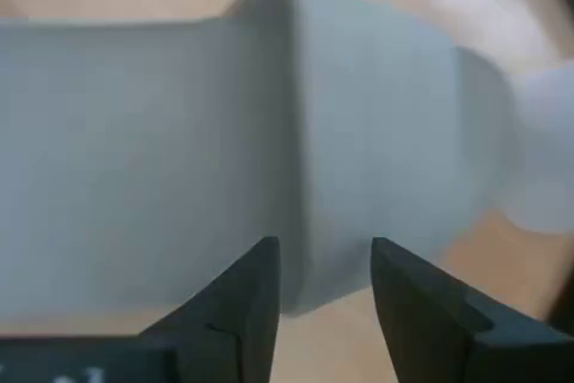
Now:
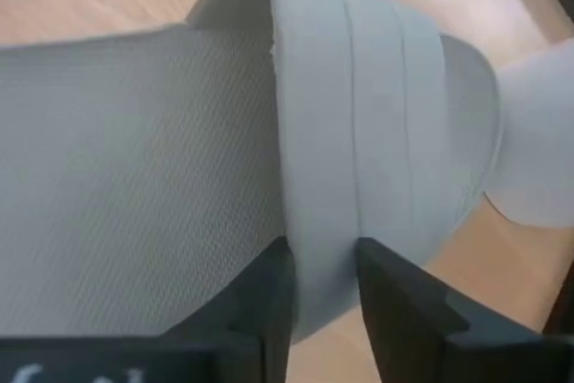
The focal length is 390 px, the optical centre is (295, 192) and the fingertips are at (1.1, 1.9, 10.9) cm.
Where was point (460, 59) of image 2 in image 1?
[476, 70]
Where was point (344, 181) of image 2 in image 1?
[361, 180]
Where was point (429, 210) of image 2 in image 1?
[440, 212]
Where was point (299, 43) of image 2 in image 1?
[322, 48]
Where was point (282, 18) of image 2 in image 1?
[308, 27]
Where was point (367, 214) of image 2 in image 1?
[380, 213]
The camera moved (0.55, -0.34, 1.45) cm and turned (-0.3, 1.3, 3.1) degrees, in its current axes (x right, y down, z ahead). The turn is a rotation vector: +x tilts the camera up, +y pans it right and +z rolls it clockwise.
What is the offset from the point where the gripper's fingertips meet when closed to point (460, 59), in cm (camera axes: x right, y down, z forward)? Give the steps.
In image 1: (476, 70)
Lens distortion: small
Corrected for the turn = (476, 70) rotated by (0.3, -1.3, -3.1) degrees = (459, 60)
Parallax in x = 459 - 460 = -1 px, too small to triangulate
Depth ~ 18.2 cm
Right of the camera = (x - centre x) * depth / focal length = (460 - 295) * 18.2 / 390 = 7.7 cm
Down from the camera = (y - centre y) * depth / focal length = (59 - 192) * 18.2 / 390 = -6.2 cm
From the fingertips = (right, down, depth) - fingertips = (7.7, -6.2, 18.2) - (1.1, 1.9, 10.9) = (6.6, -8.1, 7.3) cm
If I closed now, would that point be between the fingertips? no
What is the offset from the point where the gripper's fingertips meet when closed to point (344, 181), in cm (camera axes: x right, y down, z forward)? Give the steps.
In image 1: (361, 180)
Lens distortion: small
Corrected for the turn = (361, 180) rotated by (0.3, -1.3, -3.1) degrees = (351, 175)
Parallax in x = 351 - 344 = 7 px, too small to triangulate
Depth ~ 10.8 cm
Right of the camera = (x - centre x) * depth / focal length = (344 - 295) * 10.8 / 390 = 1.4 cm
Down from the camera = (y - centre y) * depth / focal length = (181 - 192) * 10.8 / 390 = -0.3 cm
From the fingertips = (right, down, depth) - fingertips = (1.4, -0.3, 10.8) - (1.1, 1.9, 10.9) = (0.3, -2.2, -0.1) cm
If I closed now, would that point be between the fingertips? no
